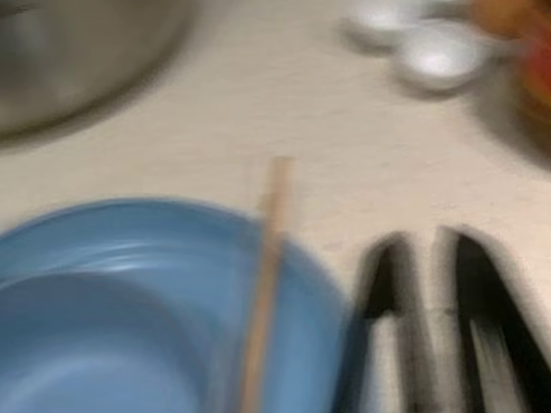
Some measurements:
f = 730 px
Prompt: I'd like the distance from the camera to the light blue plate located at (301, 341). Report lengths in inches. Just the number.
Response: 10.9

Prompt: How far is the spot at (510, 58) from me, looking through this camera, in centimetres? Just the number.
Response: 36.1

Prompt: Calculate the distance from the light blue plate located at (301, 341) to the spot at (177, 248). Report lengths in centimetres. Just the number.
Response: 6.5

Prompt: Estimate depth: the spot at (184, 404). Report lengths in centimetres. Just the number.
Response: 26.8

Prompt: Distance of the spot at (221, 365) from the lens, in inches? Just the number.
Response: 10.7

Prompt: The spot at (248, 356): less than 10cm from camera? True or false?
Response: false

